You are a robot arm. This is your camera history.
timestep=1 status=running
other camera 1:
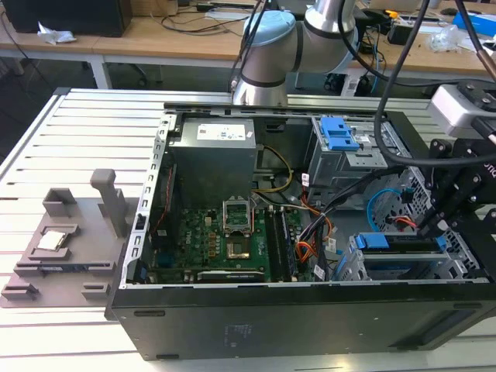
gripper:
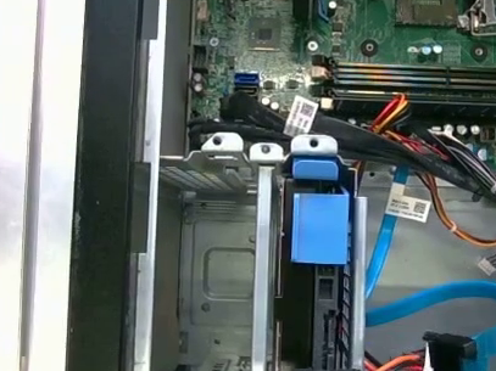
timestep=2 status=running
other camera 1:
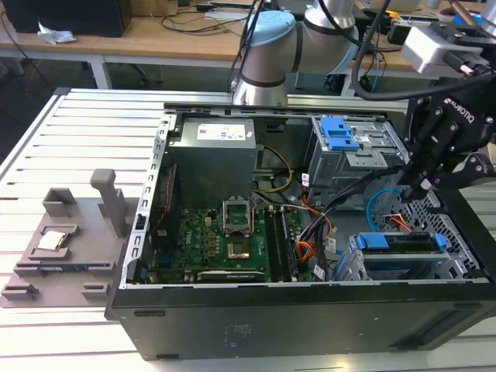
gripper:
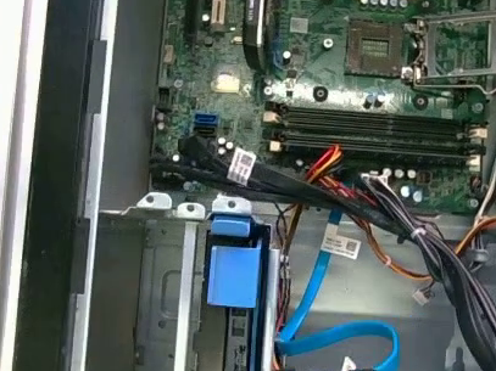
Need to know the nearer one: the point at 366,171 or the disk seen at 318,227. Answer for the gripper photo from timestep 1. disk seen at 318,227
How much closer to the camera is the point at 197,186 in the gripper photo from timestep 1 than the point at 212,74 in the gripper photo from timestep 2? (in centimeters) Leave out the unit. 6.5
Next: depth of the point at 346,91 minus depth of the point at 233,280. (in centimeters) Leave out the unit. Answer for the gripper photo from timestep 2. 14.6
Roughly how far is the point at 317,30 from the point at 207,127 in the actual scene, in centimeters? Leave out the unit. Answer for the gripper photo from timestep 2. 11.0
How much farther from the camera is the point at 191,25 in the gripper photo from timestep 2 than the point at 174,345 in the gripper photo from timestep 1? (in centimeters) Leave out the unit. 6.1
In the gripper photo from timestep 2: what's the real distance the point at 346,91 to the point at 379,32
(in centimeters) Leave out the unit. 5.2
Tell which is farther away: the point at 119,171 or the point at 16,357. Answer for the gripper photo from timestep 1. point at 16,357
